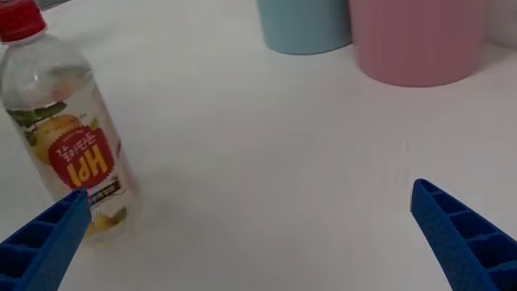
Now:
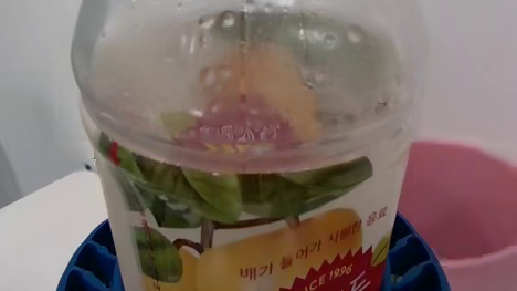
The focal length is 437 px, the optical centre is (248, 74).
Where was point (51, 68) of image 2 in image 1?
out of view
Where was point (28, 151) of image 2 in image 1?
out of view
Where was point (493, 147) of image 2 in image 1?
out of view
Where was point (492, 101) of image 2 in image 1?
out of view
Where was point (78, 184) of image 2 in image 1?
out of view
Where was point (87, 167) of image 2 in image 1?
out of view
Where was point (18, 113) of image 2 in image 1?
out of view
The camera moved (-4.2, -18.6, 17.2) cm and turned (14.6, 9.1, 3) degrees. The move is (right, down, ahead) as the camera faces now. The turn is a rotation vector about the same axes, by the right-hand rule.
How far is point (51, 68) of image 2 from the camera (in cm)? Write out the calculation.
In image 1: out of view, so can't triangulate
Depth ≈ 93.0 cm
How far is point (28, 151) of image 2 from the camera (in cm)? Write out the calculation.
In image 1: out of view, so can't triangulate
Depth ≈ 121.8 cm
